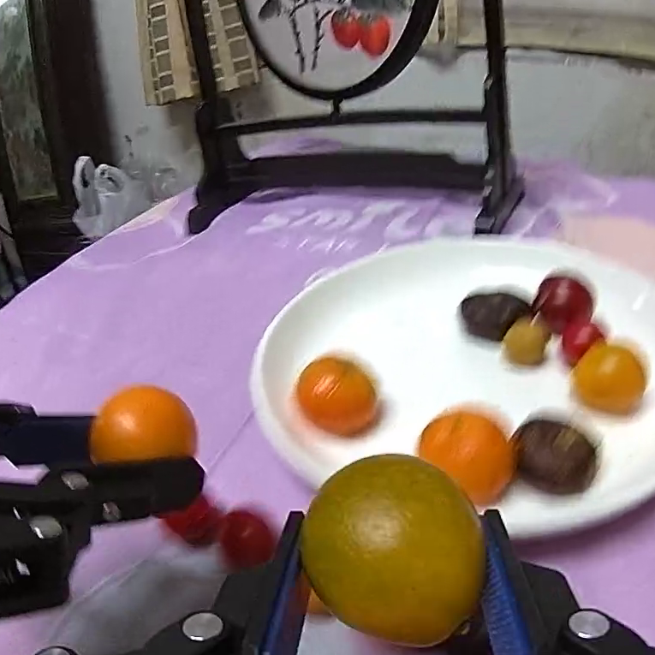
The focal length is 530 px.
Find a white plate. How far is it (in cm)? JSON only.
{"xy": [388, 311], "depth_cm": 36.1}
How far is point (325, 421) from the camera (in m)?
0.260
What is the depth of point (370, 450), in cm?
26.5
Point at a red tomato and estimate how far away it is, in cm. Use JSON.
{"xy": [245, 535], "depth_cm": 21.1}
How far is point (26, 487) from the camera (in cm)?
9.9
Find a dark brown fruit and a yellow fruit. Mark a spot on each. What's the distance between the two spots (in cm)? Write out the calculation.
Dark brown fruit: at (559, 461), depth ≈ 22.2 cm
Yellow fruit: at (393, 550), depth ≈ 9.4 cm
Gap in the image plane ≈ 7.1 cm
Depth gap = 22.2 - 9.4 = 12.8 cm
Total distance = √(gap in the image plane² + depth gap²) = √(7.1² + 12.8²) = 14.6 cm
